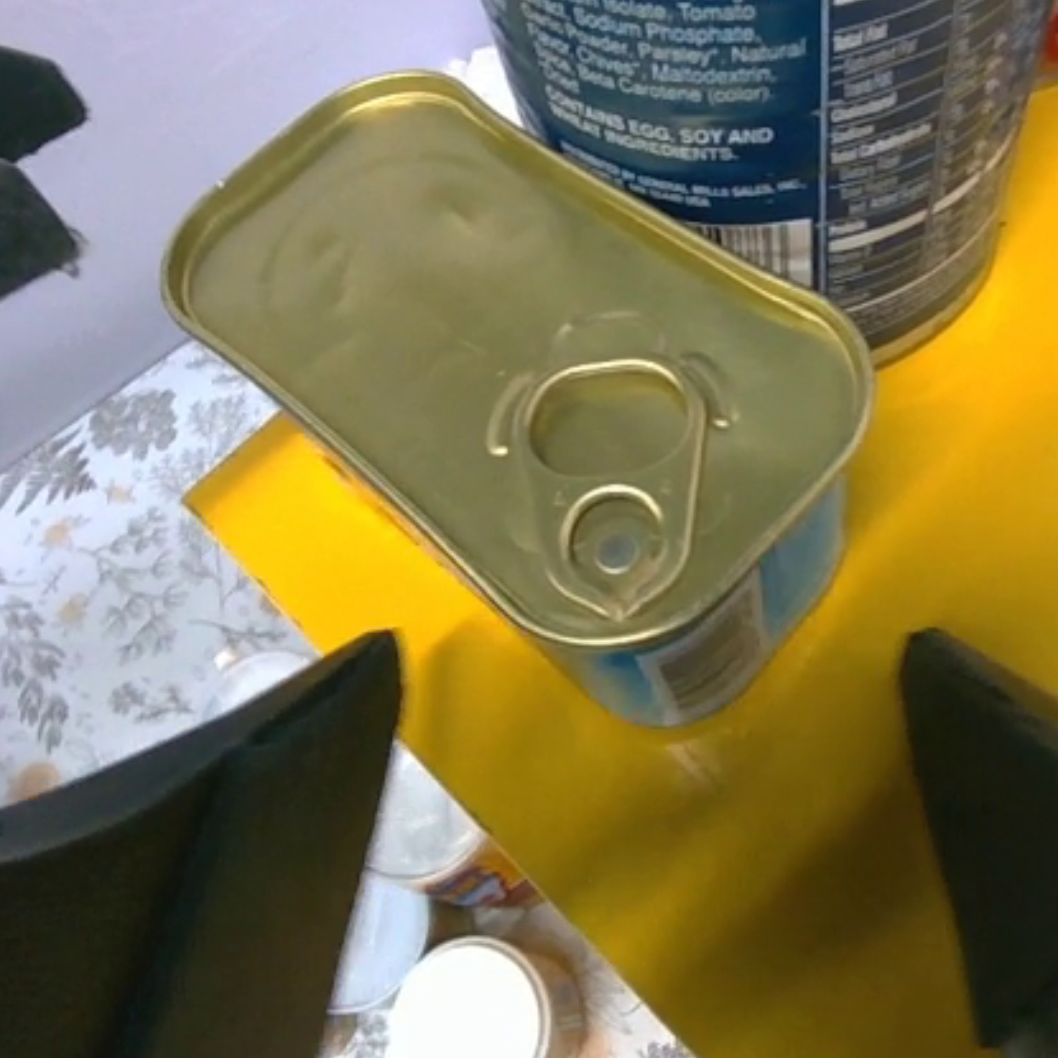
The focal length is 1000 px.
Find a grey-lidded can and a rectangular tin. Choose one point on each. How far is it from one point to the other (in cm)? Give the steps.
Grey-lidded can: pixel (799, 75), depth ≈ 11.5 cm
Rectangular tin: pixel (608, 414), depth ≈ 12.1 cm
Difference in the image plane ≈ 4.4 cm
Depth difference = 12.1 − 11.5 = 0.6 cm
Total distance = √(difference in the image plane² + depth difference²) = √(4.4² + 0.6²) = 4.4 cm
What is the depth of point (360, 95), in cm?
14.8
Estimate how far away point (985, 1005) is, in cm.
11.1
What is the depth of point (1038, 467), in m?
0.165
